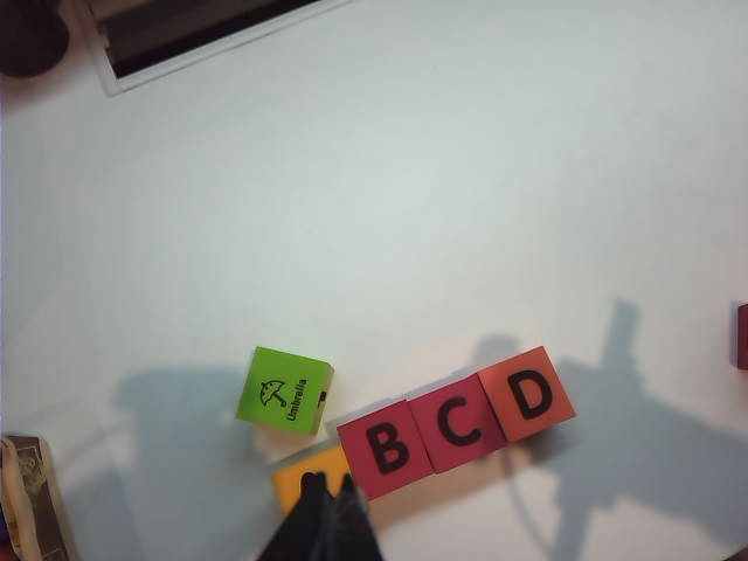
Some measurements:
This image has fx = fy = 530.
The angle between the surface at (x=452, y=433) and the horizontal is 0 deg.
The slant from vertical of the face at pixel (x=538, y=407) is 90 deg.
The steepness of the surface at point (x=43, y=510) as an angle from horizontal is 83 deg.
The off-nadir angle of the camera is 15 deg.
